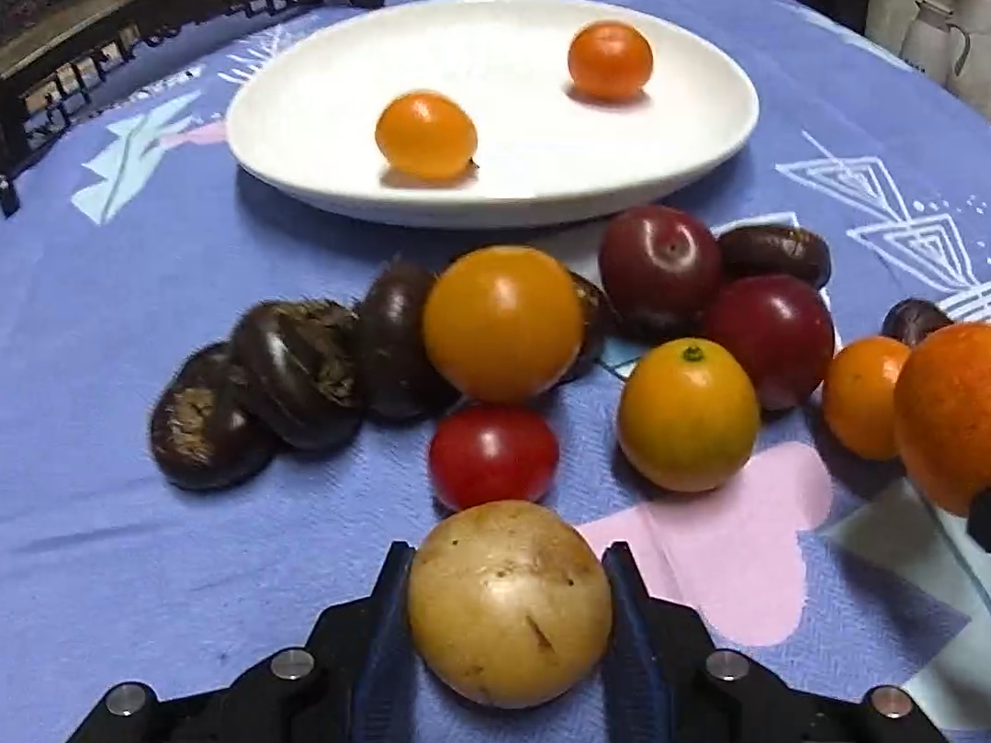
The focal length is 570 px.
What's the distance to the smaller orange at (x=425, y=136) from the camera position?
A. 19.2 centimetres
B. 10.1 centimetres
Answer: A
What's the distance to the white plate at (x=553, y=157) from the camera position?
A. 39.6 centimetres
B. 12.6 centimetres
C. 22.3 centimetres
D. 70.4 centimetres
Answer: C
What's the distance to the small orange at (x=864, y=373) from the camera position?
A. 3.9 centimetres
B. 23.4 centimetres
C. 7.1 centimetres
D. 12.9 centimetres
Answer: D
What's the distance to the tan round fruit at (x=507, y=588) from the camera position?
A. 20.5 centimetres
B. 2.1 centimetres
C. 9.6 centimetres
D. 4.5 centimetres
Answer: C
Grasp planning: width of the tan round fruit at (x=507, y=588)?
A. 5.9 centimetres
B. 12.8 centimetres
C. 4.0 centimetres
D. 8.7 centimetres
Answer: C
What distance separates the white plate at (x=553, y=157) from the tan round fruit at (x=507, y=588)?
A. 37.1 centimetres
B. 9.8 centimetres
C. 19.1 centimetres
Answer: C
